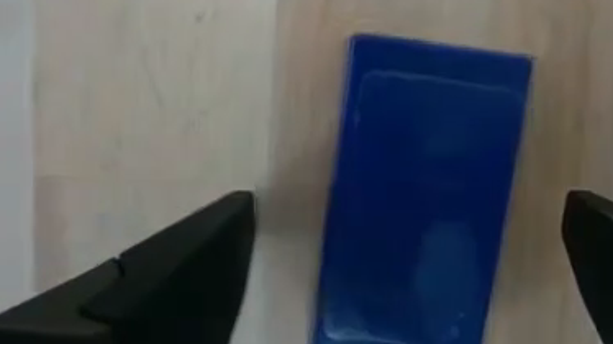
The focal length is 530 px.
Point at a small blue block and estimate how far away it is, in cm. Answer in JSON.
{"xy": [435, 99], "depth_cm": 9.7}
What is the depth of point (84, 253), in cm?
10.7
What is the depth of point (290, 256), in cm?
11.2
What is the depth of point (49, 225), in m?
0.10
